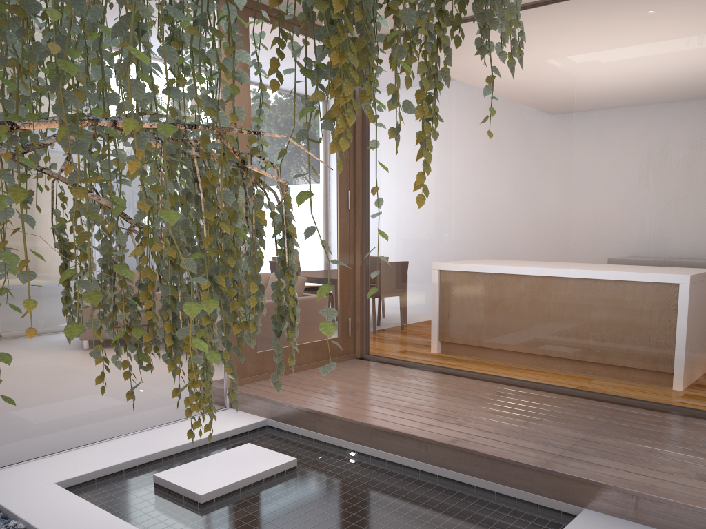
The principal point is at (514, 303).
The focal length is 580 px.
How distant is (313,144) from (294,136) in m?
0.16

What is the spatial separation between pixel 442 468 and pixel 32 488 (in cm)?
183

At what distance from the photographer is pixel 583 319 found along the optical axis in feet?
12.0

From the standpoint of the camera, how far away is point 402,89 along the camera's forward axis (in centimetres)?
426

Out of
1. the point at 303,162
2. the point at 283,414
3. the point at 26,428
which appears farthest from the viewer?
the point at 303,162

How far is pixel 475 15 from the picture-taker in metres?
0.94

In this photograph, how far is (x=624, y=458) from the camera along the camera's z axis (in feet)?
8.77

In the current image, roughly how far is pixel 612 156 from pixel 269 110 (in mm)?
2286

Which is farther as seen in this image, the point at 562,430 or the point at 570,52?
the point at 570,52

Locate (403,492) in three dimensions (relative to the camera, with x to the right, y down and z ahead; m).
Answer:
(-0.51, 0.88, 2.72)

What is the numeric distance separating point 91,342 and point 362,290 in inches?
74.1

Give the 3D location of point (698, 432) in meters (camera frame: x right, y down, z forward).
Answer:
(0.96, 0.68, 3.03)

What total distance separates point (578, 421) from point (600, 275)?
92cm

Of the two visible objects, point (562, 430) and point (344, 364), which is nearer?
point (562, 430)

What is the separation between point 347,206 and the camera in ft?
14.7

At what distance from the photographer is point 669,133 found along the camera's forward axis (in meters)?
3.27

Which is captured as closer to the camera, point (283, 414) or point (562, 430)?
point (562, 430)

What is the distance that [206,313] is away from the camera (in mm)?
1070

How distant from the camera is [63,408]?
9.82 ft

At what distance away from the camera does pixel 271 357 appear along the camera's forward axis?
4.02 meters

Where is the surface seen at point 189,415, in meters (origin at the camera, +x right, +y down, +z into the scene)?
(-0.78, 0.27, 1.40)

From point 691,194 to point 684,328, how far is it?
76cm

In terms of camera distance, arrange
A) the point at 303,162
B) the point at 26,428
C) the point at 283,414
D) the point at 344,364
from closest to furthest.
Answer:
the point at 26,428
the point at 283,414
the point at 303,162
the point at 344,364
